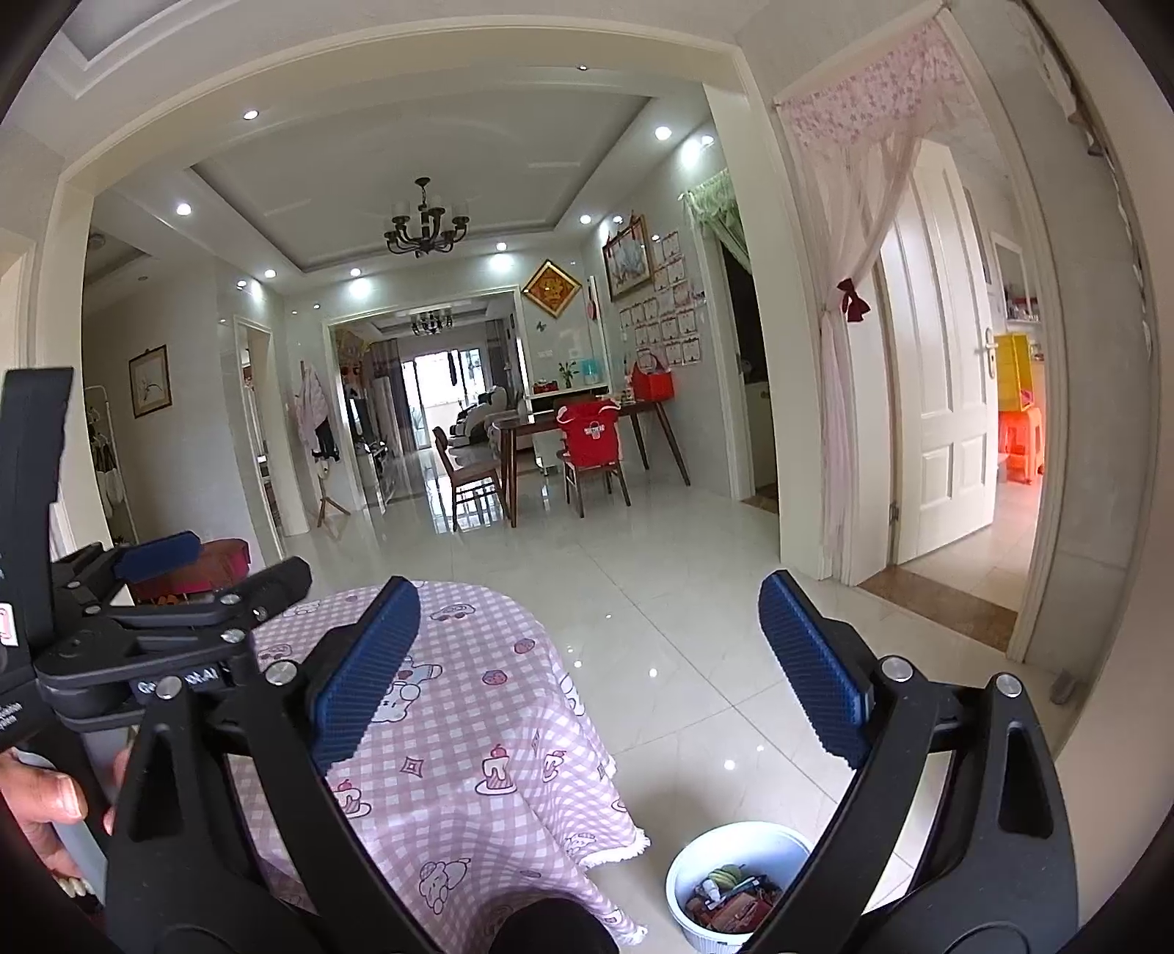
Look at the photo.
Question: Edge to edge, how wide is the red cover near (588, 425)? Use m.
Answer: 0.38 metres.

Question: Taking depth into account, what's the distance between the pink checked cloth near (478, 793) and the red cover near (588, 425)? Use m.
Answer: 2.99 metres.

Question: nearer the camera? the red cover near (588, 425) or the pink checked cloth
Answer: The pink checked cloth.

